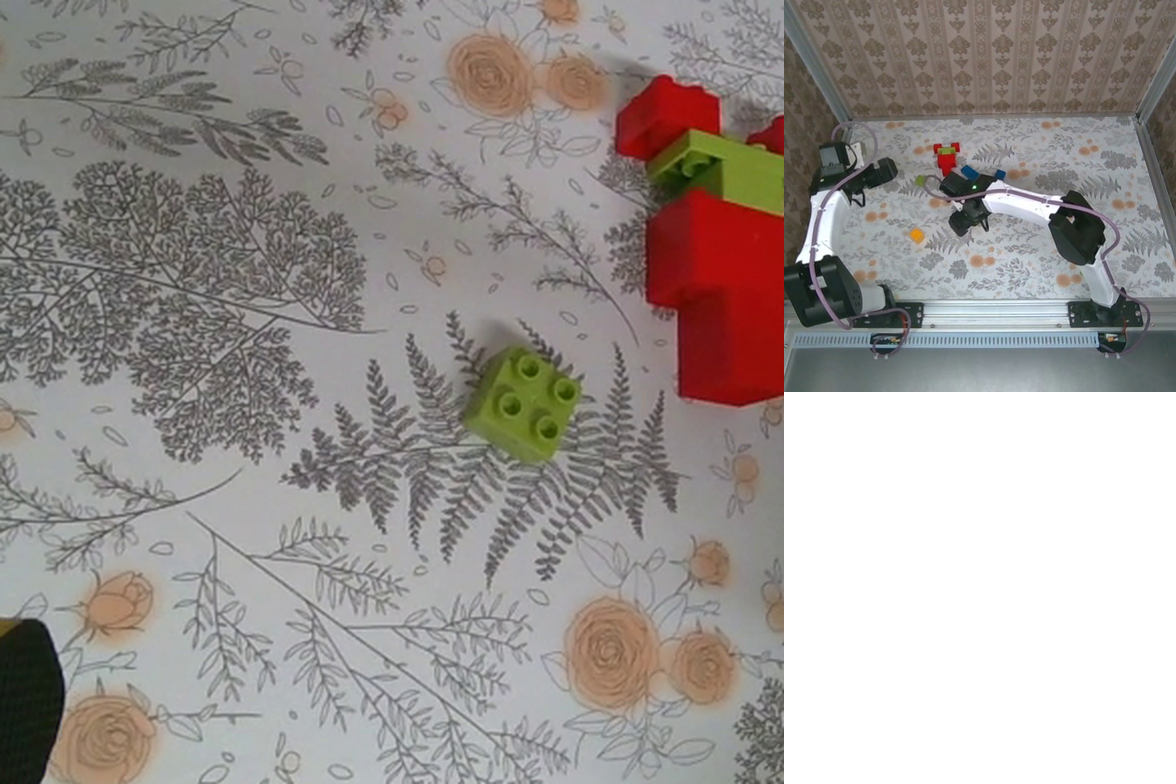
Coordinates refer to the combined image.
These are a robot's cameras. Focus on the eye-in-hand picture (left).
Horizontal alignment with the four-stud brick at (521, 401) requires moving which way, left or right? Answer: Measured against the claw, the four-stud brick at (521, 401) lies right.
What distance is the four-stud brick at (521, 401) from the camera at? No need to be exact. Answer: The estimated depth of the four-stud brick at (521, 401) from the camera is 28 centimeters.
